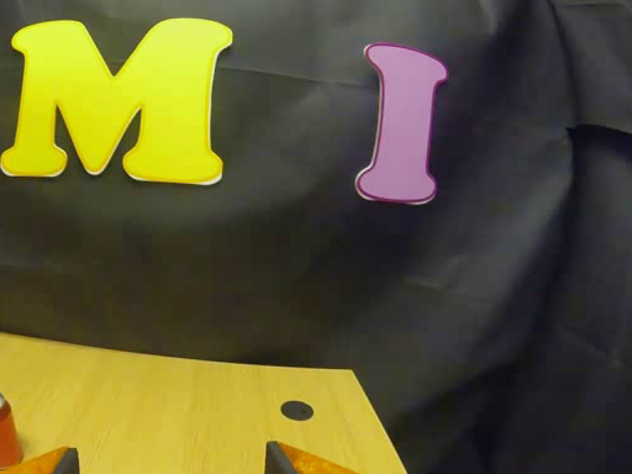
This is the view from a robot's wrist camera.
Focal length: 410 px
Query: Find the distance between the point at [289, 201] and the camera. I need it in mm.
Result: That's 586mm.
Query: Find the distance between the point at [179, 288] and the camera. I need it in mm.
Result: That's 591mm.
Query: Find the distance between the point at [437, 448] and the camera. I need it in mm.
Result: That's 820mm.
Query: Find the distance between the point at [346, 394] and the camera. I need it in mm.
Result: That's 643mm.
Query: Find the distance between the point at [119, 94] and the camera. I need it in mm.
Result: That's 489mm.
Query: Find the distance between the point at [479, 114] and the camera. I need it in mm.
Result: That's 648mm.
